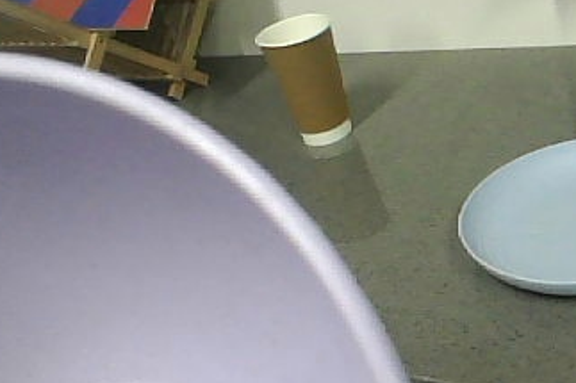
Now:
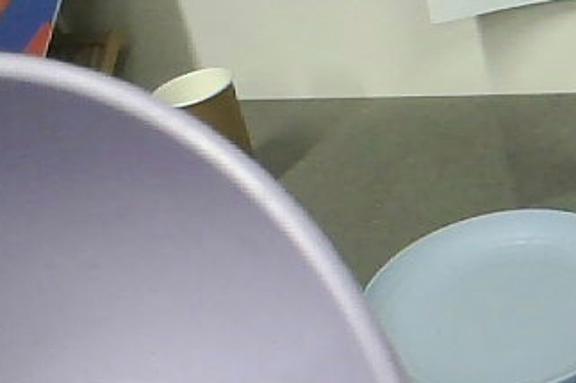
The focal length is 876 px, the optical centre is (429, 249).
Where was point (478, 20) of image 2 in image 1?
out of view
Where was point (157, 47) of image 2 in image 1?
[244, 2]
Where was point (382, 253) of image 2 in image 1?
[472, 178]
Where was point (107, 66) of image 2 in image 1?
[197, 22]
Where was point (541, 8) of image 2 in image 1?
out of view
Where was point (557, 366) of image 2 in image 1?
out of view
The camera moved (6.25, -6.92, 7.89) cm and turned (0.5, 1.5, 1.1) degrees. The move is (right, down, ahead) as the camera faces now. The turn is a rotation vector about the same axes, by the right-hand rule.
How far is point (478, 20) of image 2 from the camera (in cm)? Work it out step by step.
In image 1: out of view, so can't triangulate
Estimated depth ≈ 99.5 cm
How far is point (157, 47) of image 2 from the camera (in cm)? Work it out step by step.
In image 1: (244, 2)
Lens distortion: small
With the camera's turn undone = (244, 2) rotated by (-0.5, -1.5, -1.1) degrees = (216, 13)
Disparity in x = 216 - 157 = 59 px
Pixels from centre = 216 - 429 = -213 px
Depth = (focal length * move right - pixels from centre * move ahead) / disparity = (876 * 6.25 - (-213) * 7.89) / 59 = (5475 - (-1680.57)) / 59 = 7155.57 / 59 = 121.3 cm
